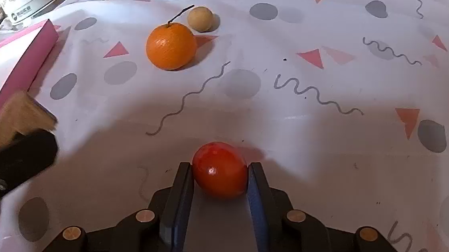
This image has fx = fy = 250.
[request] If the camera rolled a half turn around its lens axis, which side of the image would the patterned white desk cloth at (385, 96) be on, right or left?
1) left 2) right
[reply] 1
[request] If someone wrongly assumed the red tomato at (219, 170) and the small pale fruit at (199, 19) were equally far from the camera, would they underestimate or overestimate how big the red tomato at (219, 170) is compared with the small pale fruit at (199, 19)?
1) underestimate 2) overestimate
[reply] 2
